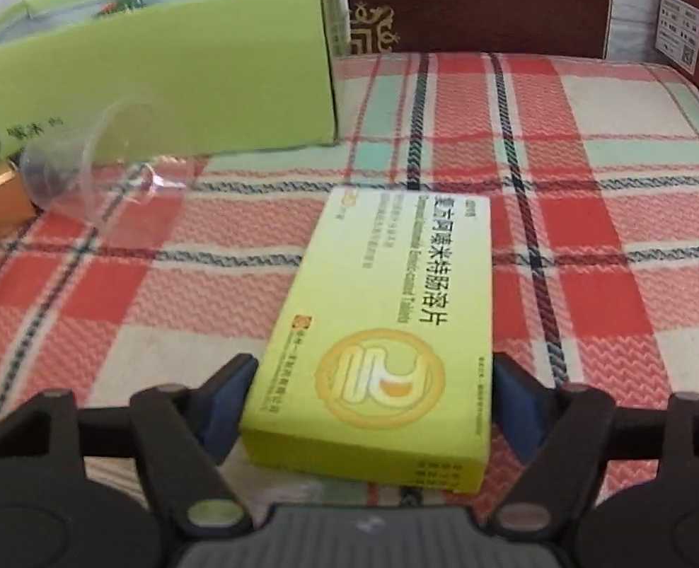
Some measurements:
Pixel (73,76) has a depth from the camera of 23.8 cm.
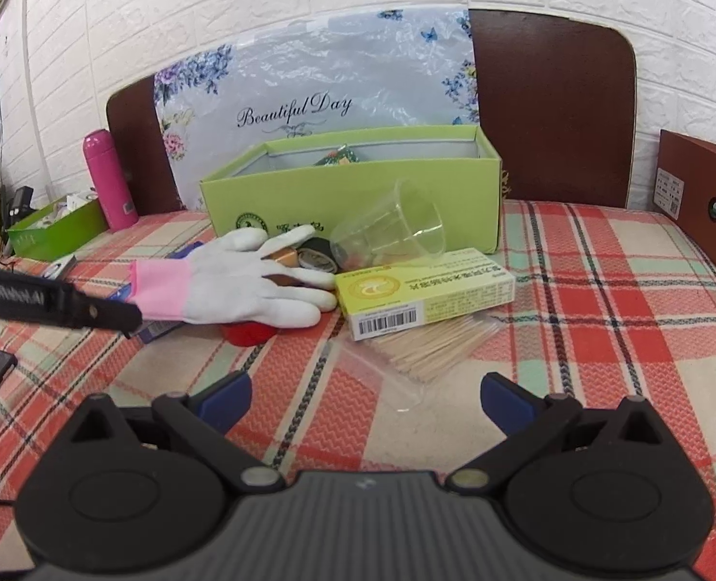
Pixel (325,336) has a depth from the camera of 24.6 cm.
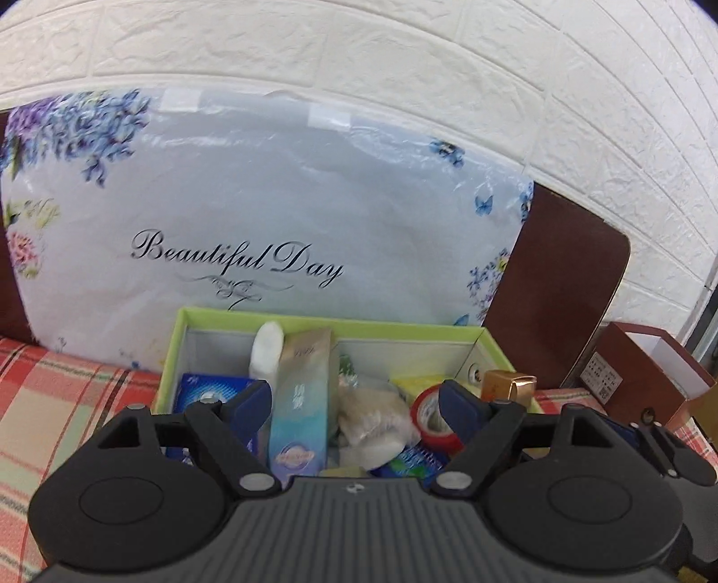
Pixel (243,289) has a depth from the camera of 25.9 cm.
